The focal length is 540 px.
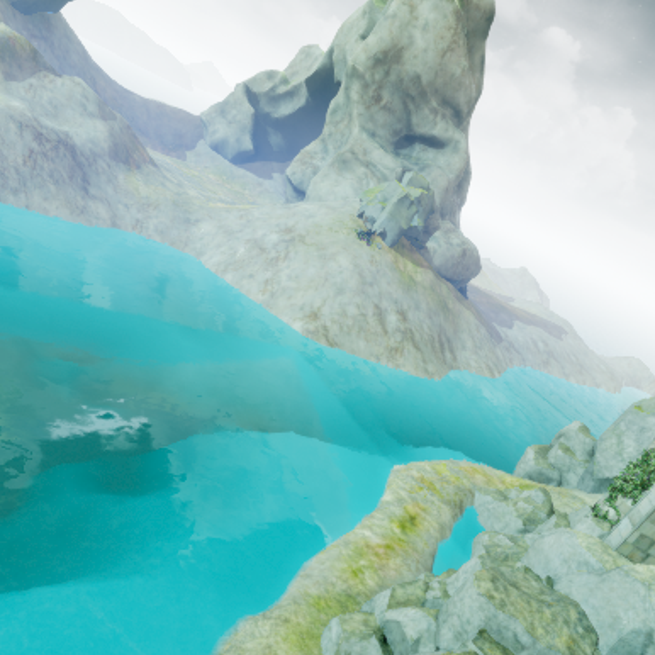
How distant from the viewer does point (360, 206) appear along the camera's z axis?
4701 cm

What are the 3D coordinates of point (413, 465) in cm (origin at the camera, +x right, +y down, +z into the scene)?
(411, 677, 2590)

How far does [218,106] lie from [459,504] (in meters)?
56.8

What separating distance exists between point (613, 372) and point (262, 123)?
56.2 meters

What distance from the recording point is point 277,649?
42.1ft

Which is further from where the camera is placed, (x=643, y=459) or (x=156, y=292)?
(x=156, y=292)

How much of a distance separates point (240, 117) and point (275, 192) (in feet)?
31.6

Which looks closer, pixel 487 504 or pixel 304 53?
pixel 487 504

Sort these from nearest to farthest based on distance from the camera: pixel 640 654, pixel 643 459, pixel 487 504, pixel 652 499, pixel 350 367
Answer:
pixel 640 654 → pixel 652 499 → pixel 643 459 → pixel 487 504 → pixel 350 367

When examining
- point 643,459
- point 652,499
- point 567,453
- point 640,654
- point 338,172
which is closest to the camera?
point 640,654

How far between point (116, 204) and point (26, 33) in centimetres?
2466

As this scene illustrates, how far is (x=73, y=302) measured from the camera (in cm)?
3173

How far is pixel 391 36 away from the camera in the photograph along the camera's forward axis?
51.6m

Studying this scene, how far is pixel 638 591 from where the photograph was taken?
486 inches

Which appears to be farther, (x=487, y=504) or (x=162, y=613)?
(x=487, y=504)

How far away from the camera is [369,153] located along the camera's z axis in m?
51.3

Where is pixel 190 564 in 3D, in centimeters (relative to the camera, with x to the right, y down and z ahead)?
(-420, 728, 1556)

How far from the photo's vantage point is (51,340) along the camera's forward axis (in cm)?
2990

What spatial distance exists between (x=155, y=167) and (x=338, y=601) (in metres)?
43.5

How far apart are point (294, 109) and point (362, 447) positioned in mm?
47646

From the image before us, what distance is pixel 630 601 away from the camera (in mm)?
12337

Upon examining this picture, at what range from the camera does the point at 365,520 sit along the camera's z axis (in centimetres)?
2038

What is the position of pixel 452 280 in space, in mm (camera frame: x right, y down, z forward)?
(11264, -3908, 51876)
